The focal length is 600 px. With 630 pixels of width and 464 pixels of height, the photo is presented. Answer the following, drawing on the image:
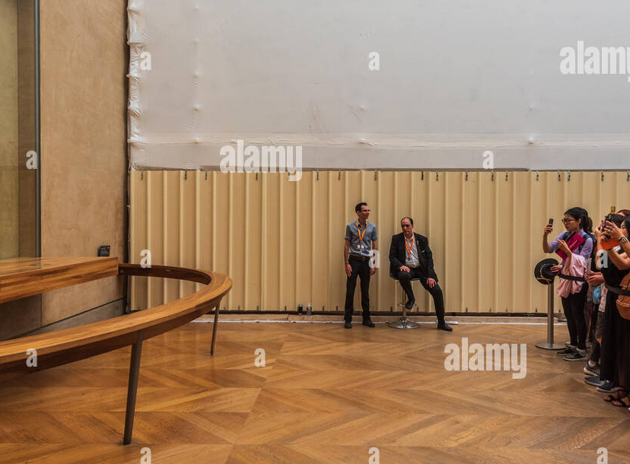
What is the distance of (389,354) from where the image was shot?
21.9ft

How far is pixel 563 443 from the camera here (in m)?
4.13

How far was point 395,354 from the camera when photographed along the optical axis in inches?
263

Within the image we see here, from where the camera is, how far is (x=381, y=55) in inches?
340

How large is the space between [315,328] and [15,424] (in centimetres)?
449

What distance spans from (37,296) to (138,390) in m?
1.80

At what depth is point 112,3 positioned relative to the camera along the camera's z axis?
801 centimetres

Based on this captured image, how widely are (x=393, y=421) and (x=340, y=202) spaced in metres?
4.57

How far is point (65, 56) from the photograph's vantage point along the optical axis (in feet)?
21.6

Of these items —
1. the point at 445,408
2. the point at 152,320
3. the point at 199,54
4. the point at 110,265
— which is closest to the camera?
the point at 152,320

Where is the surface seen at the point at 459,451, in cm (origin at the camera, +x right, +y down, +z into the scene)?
(89, 136, 395)

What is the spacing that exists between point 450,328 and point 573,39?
4426mm

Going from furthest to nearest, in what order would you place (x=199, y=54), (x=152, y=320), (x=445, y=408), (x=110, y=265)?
(x=199, y=54), (x=110, y=265), (x=445, y=408), (x=152, y=320)

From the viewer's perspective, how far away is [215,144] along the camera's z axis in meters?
8.59

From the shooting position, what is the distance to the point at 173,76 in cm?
854

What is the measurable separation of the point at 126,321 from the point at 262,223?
16.1 feet

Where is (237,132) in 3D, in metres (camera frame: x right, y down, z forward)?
(-1.12, -1.44, 8.62)

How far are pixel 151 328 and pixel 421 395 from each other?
7.96ft

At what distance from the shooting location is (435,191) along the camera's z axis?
8.72m

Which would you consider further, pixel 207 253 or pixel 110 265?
pixel 207 253

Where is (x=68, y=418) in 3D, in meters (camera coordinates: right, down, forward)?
(-1.80, 1.36, 4.34)

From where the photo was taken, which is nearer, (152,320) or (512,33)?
(152,320)

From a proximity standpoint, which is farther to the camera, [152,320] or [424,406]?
[424,406]
